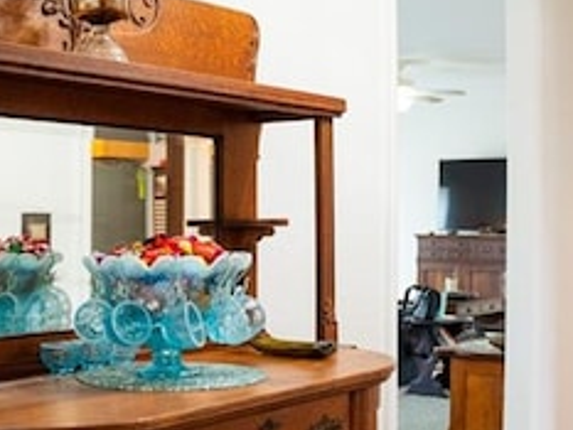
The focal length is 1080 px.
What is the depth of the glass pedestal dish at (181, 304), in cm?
206.8
